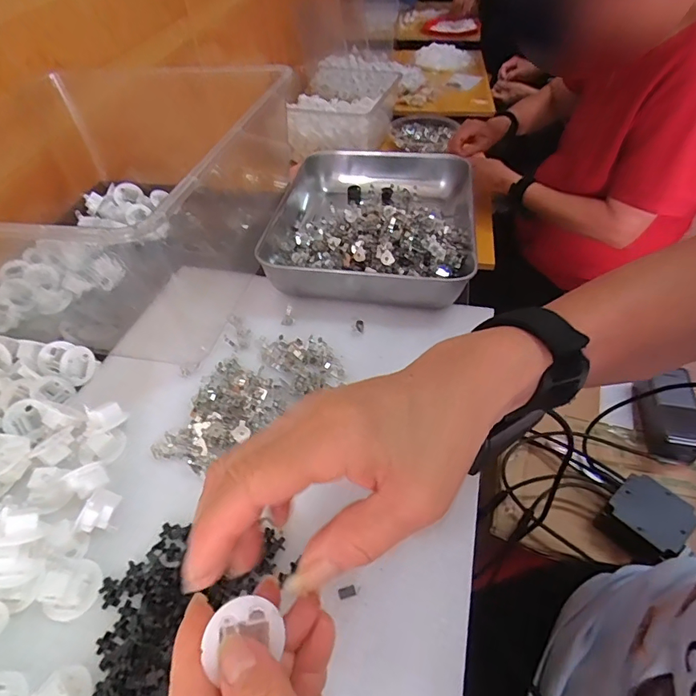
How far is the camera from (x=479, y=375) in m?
0.21

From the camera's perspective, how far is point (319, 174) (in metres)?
0.58

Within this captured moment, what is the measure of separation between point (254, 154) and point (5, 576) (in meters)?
0.51

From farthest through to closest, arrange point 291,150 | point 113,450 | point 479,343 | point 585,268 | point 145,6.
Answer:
point 291,150 > point 585,268 > point 145,6 > point 113,450 > point 479,343

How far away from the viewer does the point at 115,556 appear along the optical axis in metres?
0.29

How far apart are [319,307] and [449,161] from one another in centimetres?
27.3

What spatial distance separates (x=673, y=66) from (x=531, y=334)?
2.321 ft

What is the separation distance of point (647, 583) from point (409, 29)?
2.35m

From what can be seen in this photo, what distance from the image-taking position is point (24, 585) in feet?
0.87

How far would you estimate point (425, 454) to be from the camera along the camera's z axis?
18.4cm

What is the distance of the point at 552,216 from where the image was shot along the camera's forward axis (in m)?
0.88

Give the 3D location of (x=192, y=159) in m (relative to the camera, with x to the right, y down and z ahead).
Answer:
(-0.319, -0.387, 0.955)

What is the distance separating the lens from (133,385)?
1.251 ft

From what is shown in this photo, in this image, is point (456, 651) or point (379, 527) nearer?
point (379, 527)

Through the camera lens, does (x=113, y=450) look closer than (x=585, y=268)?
Yes

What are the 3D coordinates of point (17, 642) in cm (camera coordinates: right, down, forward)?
(-18.9, 16.8, 26.5)

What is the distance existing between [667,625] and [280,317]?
35.2cm

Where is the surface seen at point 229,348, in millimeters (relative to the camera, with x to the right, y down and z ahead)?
(-101, 0, 398)

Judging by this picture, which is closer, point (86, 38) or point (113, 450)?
point (113, 450)

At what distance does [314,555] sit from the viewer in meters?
0.18

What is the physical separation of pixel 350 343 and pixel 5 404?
0.893 feet

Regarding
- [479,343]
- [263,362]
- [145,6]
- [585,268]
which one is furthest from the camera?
[585,268]

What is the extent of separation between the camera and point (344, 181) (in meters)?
0.59
